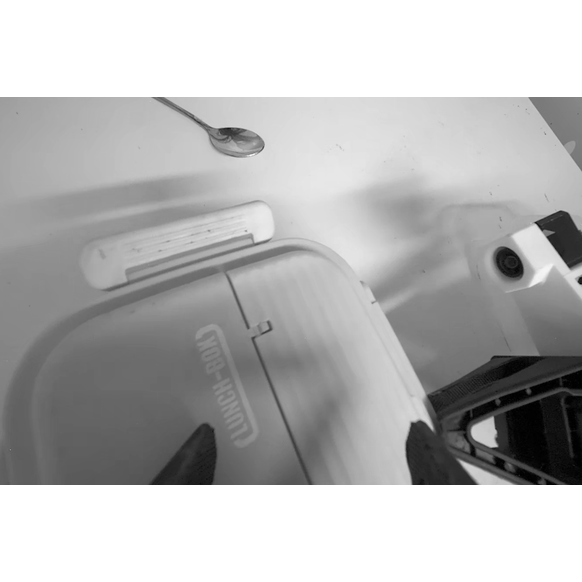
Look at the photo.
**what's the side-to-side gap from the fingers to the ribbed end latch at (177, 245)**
The horizontal offset in the image from the tool tip to the ribbed end latch at (177, 245) is 5.4 cm left.

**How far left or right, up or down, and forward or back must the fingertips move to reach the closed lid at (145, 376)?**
The gripper-frame move from the fingertips to the closed lid at (145, 376) is 5.8 cm left, 0.9 cm up and 1.5 cm forward.

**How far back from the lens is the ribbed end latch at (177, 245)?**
The camera's distance to the ribbed end latch at (177, 245) comes out to 12.1 cm.

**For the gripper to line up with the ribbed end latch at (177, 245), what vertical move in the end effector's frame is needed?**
The gripper-frame vertical offset from the gripper line to the ribbed end latch at (177, 245) comes out to 4.2 cm up.

